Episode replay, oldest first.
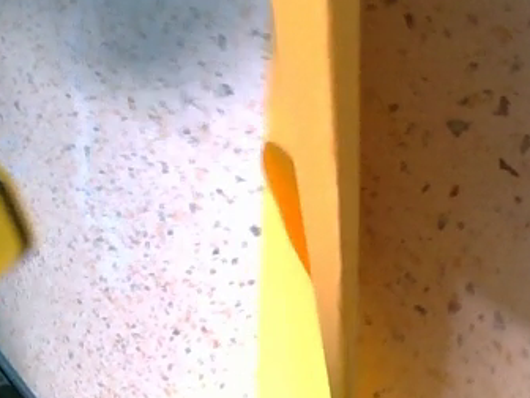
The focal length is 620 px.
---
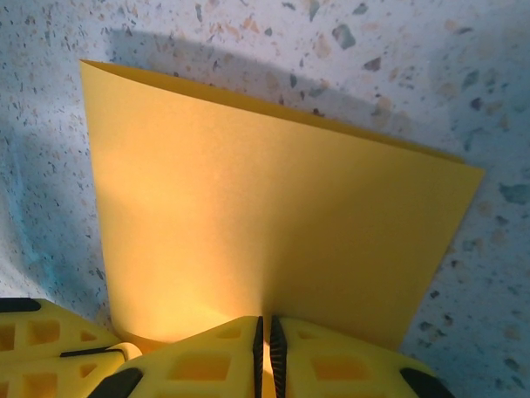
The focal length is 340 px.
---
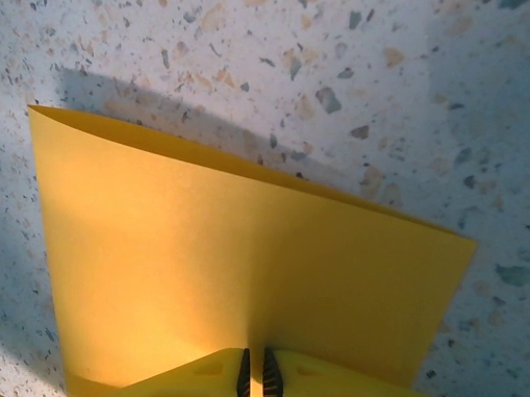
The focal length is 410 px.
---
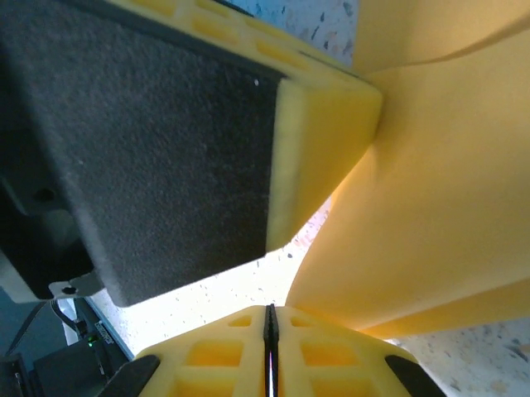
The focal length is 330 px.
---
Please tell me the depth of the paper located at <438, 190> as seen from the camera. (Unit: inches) 2.8 in
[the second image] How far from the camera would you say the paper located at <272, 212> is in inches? 3.1 in
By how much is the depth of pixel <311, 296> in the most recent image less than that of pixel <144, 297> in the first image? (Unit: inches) 5.1 in
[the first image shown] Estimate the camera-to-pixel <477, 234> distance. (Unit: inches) 4.2 in
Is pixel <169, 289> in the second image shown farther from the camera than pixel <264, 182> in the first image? no
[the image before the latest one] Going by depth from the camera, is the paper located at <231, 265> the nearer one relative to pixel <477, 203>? no
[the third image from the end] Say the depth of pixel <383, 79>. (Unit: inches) 2.4 in
